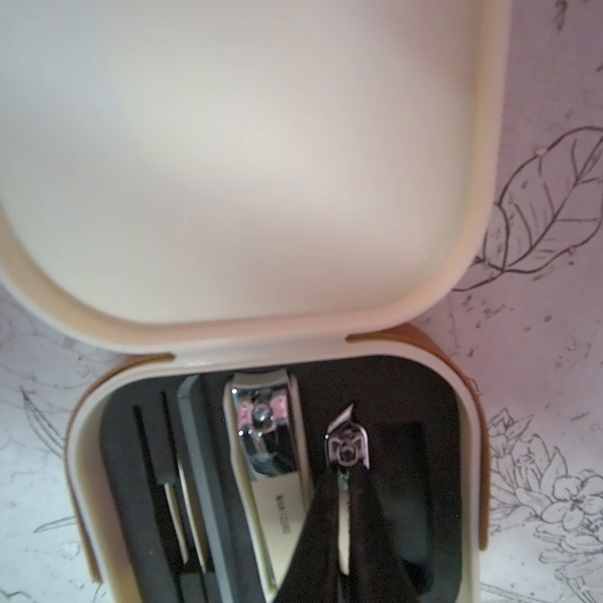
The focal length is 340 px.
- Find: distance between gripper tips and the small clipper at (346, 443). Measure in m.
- approx. 0.013 metres
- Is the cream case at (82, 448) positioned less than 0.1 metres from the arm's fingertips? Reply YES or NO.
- YES
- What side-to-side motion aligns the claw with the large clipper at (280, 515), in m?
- 0.018 metres left
